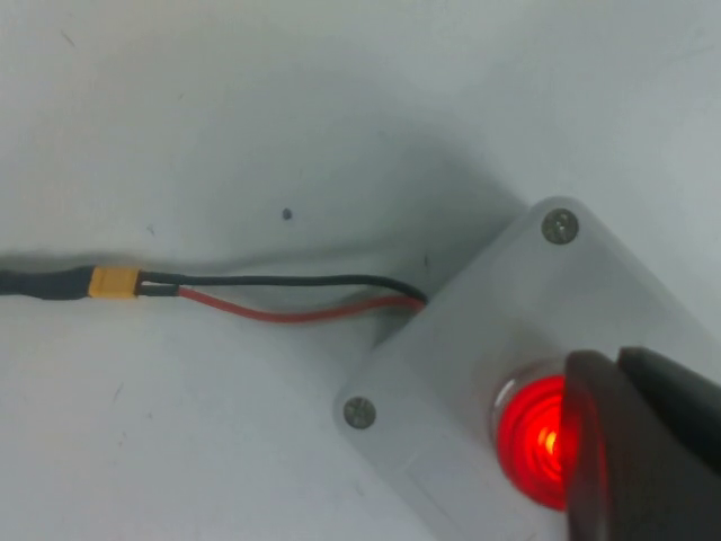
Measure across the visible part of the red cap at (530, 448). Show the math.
True span ~ 2.3 cm
Edges: (530, 383), (531, 497)
Span in pixels = sqrt((531 - 530)**2 + (497 - 383)**2) = 114 px
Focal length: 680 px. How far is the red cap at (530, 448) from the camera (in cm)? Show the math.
Depth = focal length * true span / span in pixels = 680 * 2.3 / 114 = 13.7 cm
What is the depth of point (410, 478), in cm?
15.5
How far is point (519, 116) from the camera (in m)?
0.213
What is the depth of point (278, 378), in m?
0.228
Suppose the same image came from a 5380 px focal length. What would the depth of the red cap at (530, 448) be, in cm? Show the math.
Depth = focal length * true span / span in pixels = 5380 * 2.3 / 114 = 108.5 cm
